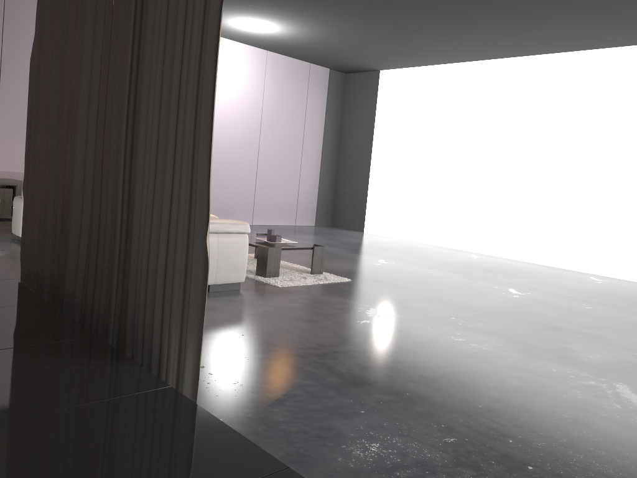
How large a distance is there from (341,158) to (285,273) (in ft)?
19.5

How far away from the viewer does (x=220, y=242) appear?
4.10m

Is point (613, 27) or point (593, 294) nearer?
point (593, 294)

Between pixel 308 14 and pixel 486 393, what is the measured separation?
5.71 m

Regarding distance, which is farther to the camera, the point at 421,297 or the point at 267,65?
the point at 267,65

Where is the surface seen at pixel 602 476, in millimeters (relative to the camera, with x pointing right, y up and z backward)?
(977, -910, -1895)

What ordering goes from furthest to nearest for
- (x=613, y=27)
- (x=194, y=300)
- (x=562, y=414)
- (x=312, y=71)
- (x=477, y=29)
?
(x=312, y=71) > (x=477, y=29) > (x=613, y=27) > (x=562, y=414) > (x=194, y=300)

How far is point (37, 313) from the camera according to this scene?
2.14m

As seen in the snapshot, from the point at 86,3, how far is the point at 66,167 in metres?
0.76

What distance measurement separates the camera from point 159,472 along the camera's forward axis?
112 centimetres

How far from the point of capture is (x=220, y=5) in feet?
5.57

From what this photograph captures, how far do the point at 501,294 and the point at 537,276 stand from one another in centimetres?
166

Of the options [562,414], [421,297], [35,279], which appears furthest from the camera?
[421,297]

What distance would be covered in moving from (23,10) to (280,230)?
15.5 feet

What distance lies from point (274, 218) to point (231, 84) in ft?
8.01

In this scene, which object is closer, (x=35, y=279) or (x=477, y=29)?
(x=35, y=279)

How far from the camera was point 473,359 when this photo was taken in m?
3.09

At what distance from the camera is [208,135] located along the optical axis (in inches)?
67.9

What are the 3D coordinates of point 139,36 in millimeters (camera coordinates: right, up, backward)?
(-705, 691, -2173)

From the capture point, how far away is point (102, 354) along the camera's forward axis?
176cm

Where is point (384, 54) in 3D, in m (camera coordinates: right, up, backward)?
(1.07, 2.53, -8.86)

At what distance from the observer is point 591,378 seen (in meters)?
2.95

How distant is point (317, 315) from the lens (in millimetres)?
3746
